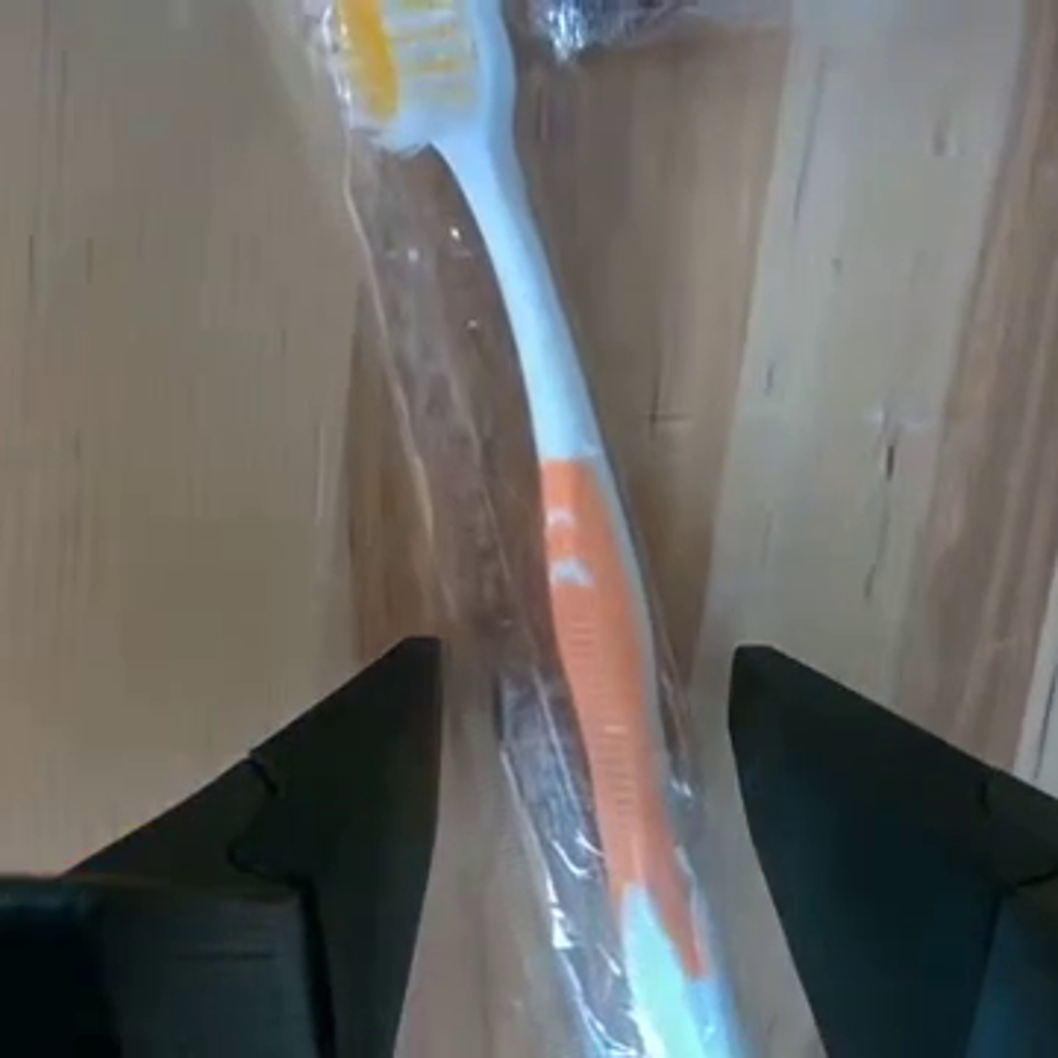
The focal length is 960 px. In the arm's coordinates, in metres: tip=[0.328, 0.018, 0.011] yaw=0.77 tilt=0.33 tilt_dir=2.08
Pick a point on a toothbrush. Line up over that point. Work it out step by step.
Toothbrush: at (424, 48)
Spot straight below the gripper: (591, 701)
Gap right in the image ≈ -0.018 m
Gap up in the image ≈ 0.072 m
Image right, in the arm's axes = (cos(yaw), sin(yaw)) = (cos(0.77), sin(0.77)) = (0.718, 0.696)
Image up, in the arm's axes = (-sin(yaw), cos(yaw)) = (-0.696, 0.718)
Move = gap right · image right + gap up · image up = -0.018 · (0.718, 0.696) + 0.072 · (-0.696, 0.718) = (-0.063, 0.039) m
Goal = tip + move = (0.328, 0.018) + (-0.063, 0.039) = (0.265, 0.057) m
Distance to move = √((-0.063)² + 0.039²) = 0.074 m
Lined up before the move (within 0.02 m)? 0.074 ≥ 0.02, so no
